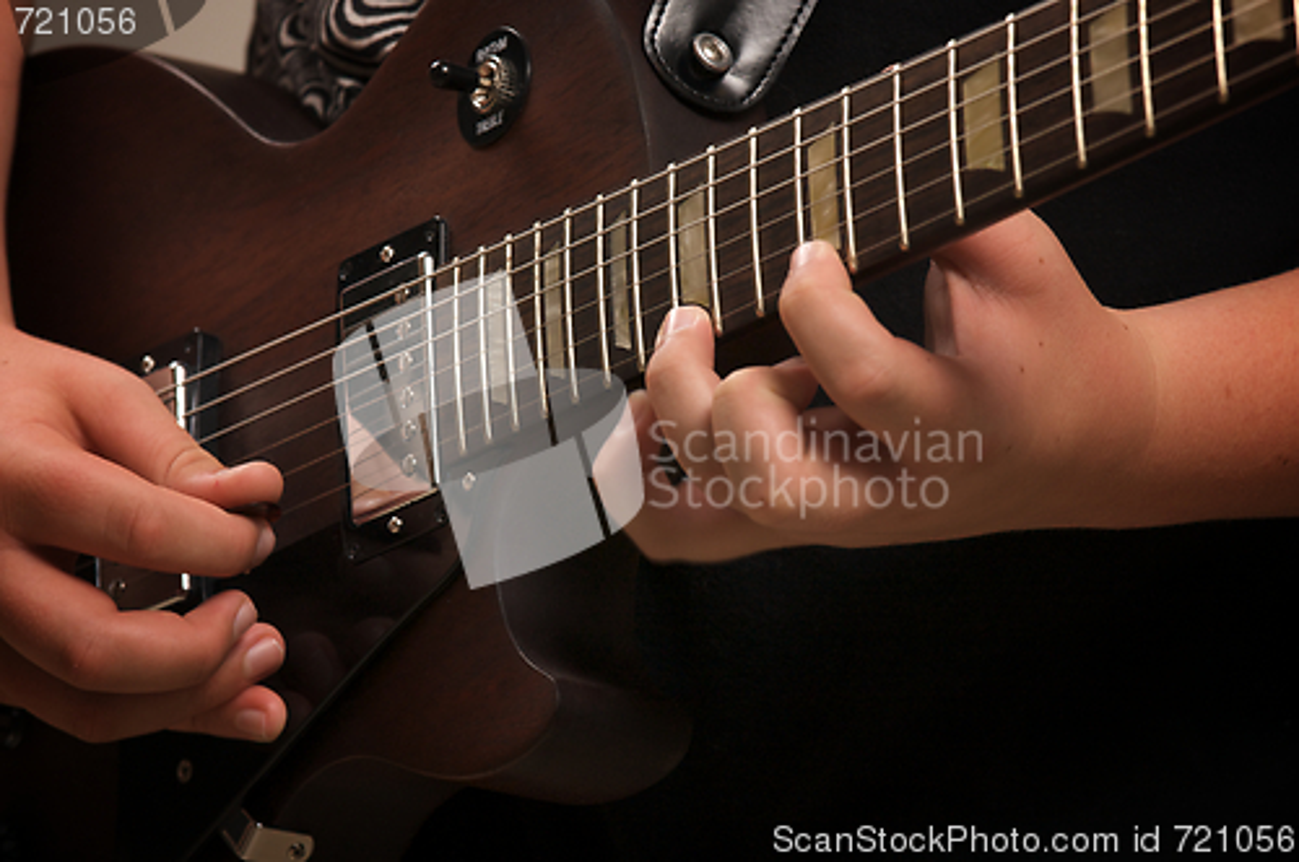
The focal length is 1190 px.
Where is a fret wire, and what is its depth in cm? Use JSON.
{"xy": [484, 344], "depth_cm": 31.8}
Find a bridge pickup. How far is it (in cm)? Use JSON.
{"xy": [198, 424], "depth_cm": 38.6}
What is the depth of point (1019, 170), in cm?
23.6
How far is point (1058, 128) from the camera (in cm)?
23.3
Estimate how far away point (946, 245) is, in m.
0.249
